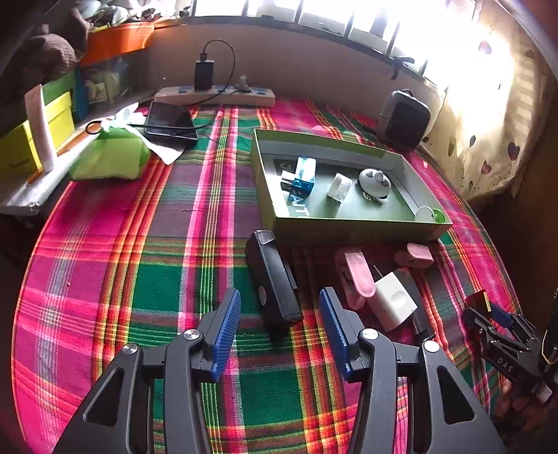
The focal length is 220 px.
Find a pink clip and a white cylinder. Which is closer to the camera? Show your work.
Pink clip: at (354, 276), depth: about 14.7 cm
White cylinder: at (339, 186), depth: about 21.0 cm
Depths: 14.7 < 21.0
Closer: pink clip
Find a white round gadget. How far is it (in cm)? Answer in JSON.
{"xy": [374, 182], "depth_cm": 24.5}
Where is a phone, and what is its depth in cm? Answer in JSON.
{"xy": [169, 121], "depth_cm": 24.4}
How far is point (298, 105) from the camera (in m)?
0.440
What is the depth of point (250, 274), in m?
0.157
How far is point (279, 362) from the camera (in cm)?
12.2
